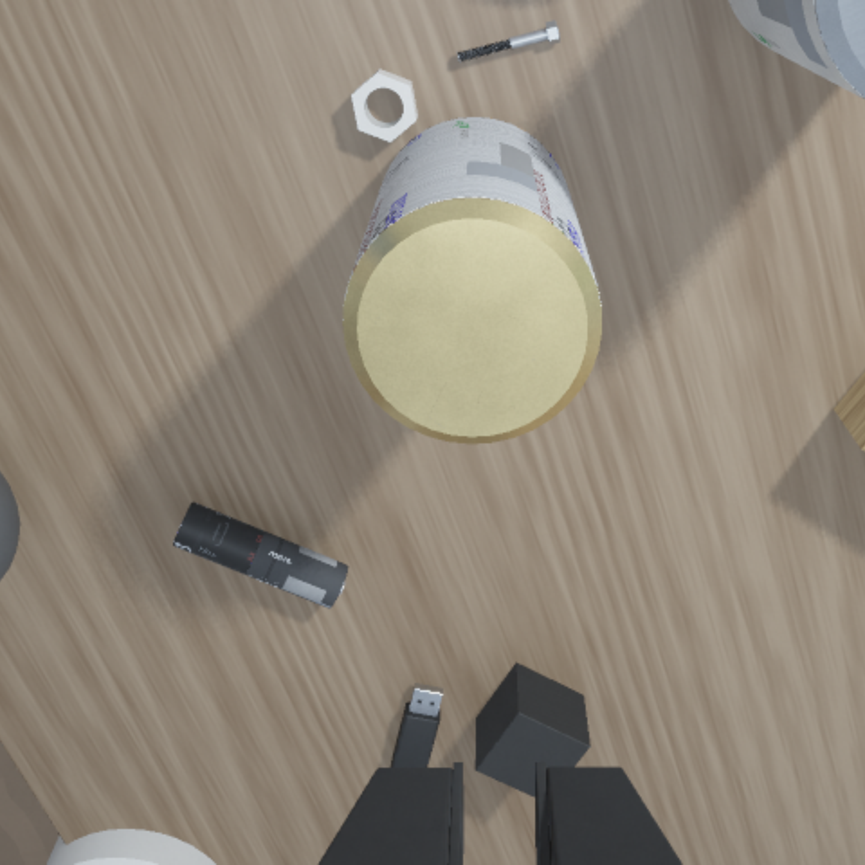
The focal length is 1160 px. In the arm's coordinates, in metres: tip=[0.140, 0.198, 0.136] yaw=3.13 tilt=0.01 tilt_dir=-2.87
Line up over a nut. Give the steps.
Nut: pixel (375, 125)
Going straight down, the gripper lands at: (487, 243)
Offset right in the image ≈ -0.036 m
Offset up in the image ≈ 0.009 m
Image right, in the arm's axes = (cos(yaw), sin(yaw)) = (cos(3.13), sin(3.13)) = (-1.000, 0.012)
Image up, in the arm's axes = (-sin(yaw), cos(yaw)) = (-0.012, -1.000)
Move = offset right · image right + offset up · image up = -0.036 · (-1.000, 0.012) + 0.009 · (-0.012, -1.000) = (0.036, -0.009) m
New position = tip + move = (0.140, 0.198) + (0.036, -0.009) = (0.176, 0.189) m
Distance to move = √(0.036² + (-0.009)²) = 0.037 m
Lined up before the move (within 0.02 m)? 0.037 ≥ 0.02, so no
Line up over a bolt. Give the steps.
Bolt: pixel (514, 42)
Going straight down, the gripper lands at: (487, 243)
Offset right in the image ≈ 0.010 m
Offset up in the image ≈ 0.033 m
Image right, in the arm's axes = (cos(yaw), sin(yaw)) = (cos(3.13), sin(3.13)) = (-1.000, 0.012)
Image up, in the arm's axes = (-sin(yaw), cos(yaw)) = (-0.012, -1.000)
Move = offset right · image right + offset up · image up = 0.010 · (-1.000, 0.012) + 0.033 · (-0.012, -1.000) = (-0.010, -0.033) m
New position = tip + move = (0.140, 0.198) + (-0.010, -0.033) = (0.130, 0.165) m
Distance to move = √((-0.010)² + (-0.033)²) = 0.034 m
Lined up before the move (within 0.02 m)? 0.034 ≥ 0.02, so no
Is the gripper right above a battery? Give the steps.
Battery: pixel (260, 555)
Going straight down, the gripper lands at: (487, 243)
Offset right in the image ≈ -0.086 m
Offset up in the image ≈ -0.150 m
Image right, in the arm's axes = (cos(yaw), sin(yaw)) = (cos(3.13), sin(3.13)) = (-1.000, 0.012)
Image up, in the arm's axes = (-sin(yaw), cos(yaw)) = (-0.012, -1.000)
Move = offset right · image right + offset up · image up = -0.086 · (-1.000, 0.012) + (-0.150) · (-0.012, -1.000) = (0.088, 0.149) m
New position = tip + move = (0.140, 0.198) + (0.088, 0.149) = (0.228, 0.347) m
Distance to move = √(0.088² + 0.149²) = 0.173 m
Lined up (within 0.02 m)? 0.173 ≥ 0.02, so no
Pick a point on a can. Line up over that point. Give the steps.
Can: pixel (473, 287)
Going straight down, the gripper lands at: (487, 243)
Offset right in the image ≈ -0.004 m
Offset up in the image ≈ -0.011 m
Image right, in the arm's axes = (cos(yaw), sin(yaw)) = (cos(3.13), sin(3.13)) = (-1.000, 0.012)
Image up, in the arm's axes = (-sin(yaw), cos(yaw)) = (-0.012, -1.000)
Move = offset right · image right + offset up · image up = -0.004 · (-1.000, 0.012) + (-0.011) · (-0.012, -1.000) = (0.004, 0.011) m
New position = tip + move = (0.140, 0.198) + (0.004, 0.011) = (0.144, 0.209) m
Distance to move = √(0.004² + 0.011²) = 0.012 m
Lined up before the move (within 0.02 m)? 0.012 < 0.02, so yes
